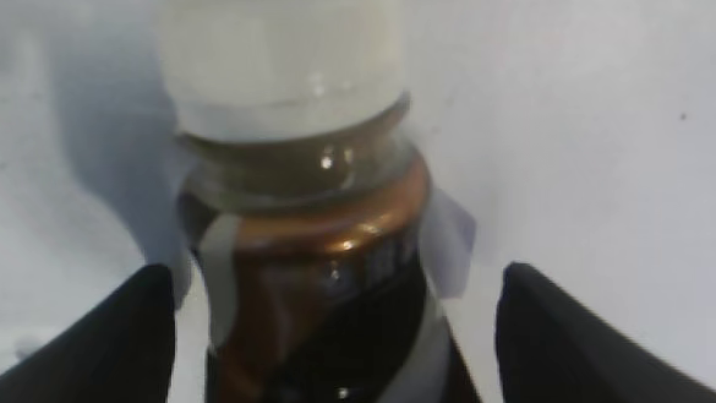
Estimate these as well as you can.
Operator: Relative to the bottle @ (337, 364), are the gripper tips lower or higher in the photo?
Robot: Higher
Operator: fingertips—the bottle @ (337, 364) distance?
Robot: Roughly 4.3 cm
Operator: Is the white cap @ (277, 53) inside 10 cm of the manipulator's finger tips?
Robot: Yep
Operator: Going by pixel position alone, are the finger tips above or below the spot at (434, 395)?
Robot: Above
